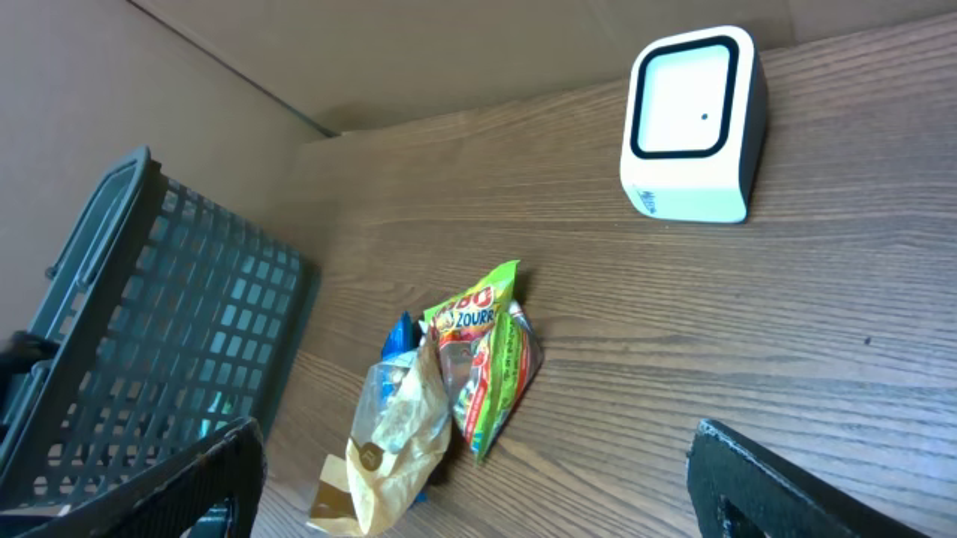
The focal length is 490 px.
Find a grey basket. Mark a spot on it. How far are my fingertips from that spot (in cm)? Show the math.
Where the fingertips would meet: pixel (473, 444), depth ~ 9.5 cm
Grey basket: pixel (174, 311), depth ~ 57.6 cm
Forward = object depth - fingertip depth = 57.6 - 9.5 = 48.1 cm
Right of the fingertips ~ -35.8 cm
Down from the fingertips ~ 1.9 cm
Straight-line distance = sqrt(forward**2 + right**2 + down**2) = sqrt(48.1**2 + (-35.8)**2 + 1.9**2) = 60.0 cm
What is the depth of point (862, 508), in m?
0.060
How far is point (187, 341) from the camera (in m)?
0.588
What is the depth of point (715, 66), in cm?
33.5
